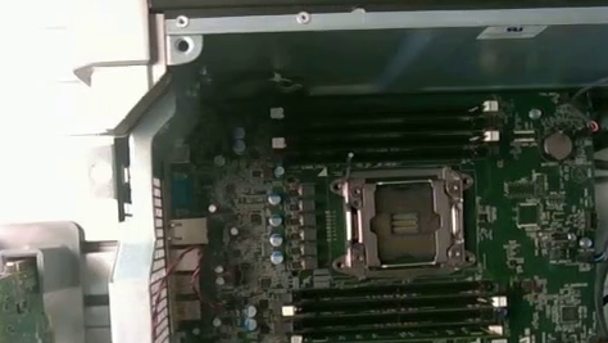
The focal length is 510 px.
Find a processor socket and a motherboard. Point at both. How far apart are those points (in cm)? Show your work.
Processor socket: at (403, 213), depth ≈ 35.9 cm
Motherboard: at (391, 246), depth ≈ 35.9 cm
Gap across the image ≈ 2.4 cm
Depth gap = 35.9 - 35.9 = 0.0 cm
Distance = √(gap across the image² + depth gap²) = √(2.4² + 0.0²) = 2.4 cm
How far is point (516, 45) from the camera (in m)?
0.269
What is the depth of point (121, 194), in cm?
22.3
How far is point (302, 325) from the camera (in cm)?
35.1
